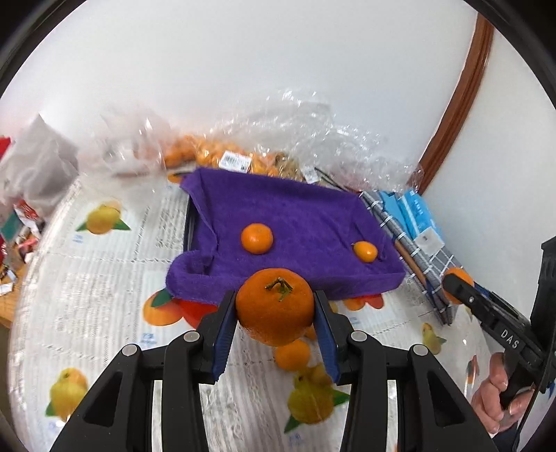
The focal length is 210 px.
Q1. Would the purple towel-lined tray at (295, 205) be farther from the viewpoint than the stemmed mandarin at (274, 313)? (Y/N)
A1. Y

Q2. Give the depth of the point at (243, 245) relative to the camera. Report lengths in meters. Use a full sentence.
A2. Measured from the camera, the point at (243, 245) is 0.265 meters away.

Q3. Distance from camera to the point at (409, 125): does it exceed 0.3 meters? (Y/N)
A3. Y

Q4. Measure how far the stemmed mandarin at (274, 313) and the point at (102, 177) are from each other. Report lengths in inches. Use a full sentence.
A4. The Euclidean distance from the stemmed mandarin at (274, 313) to the point at (102, 177) measures 15.0 inches.

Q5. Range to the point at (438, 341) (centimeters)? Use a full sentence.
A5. In camera coordinates, the point at (438, 341) has a depth of 26.3 centimeters.

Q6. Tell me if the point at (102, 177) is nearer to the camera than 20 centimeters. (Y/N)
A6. N

